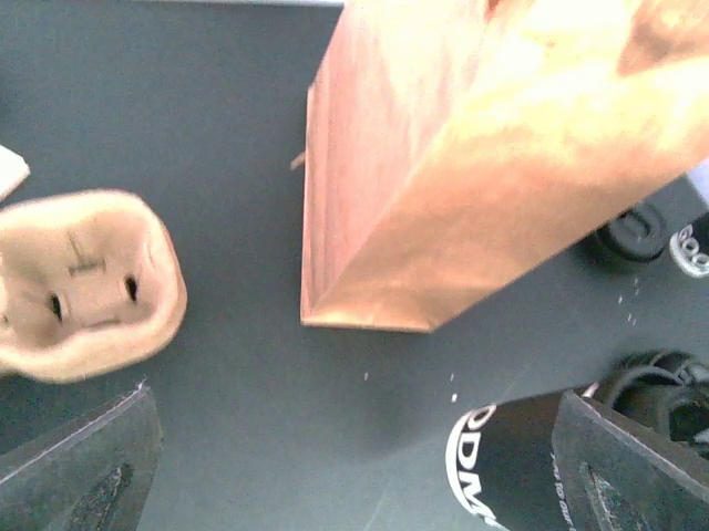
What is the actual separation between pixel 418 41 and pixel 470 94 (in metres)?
0.062

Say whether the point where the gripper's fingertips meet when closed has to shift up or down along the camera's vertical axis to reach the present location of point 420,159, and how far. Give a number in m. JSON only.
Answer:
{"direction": "up", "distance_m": 0.080}

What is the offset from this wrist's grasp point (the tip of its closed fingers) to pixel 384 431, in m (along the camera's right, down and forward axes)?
(0.023, 0.095, 0.245)

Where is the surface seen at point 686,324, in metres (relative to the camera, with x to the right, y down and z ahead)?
(0.378, 0.064, 0.490)

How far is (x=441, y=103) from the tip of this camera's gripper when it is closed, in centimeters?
12.9

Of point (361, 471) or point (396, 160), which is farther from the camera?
point (361, 471)

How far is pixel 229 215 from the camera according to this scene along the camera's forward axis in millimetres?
380

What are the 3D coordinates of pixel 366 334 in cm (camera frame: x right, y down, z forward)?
(0.9, 5.6, 37.0)

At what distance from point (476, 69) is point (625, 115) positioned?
62 mm

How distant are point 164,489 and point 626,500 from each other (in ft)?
0.951

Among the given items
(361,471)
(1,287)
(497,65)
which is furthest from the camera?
(361,471)

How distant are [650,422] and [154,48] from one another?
0.501 m

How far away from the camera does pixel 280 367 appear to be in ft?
1.107

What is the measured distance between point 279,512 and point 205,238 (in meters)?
0.218

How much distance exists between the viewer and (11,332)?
234mm

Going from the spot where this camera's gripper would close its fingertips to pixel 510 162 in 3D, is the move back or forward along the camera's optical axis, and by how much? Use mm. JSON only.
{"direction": "forward", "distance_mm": 90}

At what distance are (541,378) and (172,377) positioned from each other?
32.0 centimetres

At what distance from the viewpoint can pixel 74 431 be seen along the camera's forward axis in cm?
7.0

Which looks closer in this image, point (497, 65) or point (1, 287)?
point (497, 65)

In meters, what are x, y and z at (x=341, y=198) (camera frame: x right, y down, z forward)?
(-0.009, -0.047, 0.291)

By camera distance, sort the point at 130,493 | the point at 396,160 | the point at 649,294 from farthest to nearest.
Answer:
1. the point at 649,294
2. the point at 396,160
3. the point at 130,493

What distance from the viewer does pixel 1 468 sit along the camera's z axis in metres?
0.060

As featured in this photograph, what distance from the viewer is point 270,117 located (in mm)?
439

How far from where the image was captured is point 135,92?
404 mm

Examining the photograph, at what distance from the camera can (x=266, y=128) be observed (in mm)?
431

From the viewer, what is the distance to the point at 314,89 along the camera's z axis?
0.437m

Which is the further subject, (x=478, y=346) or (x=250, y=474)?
(x=478, y=346)
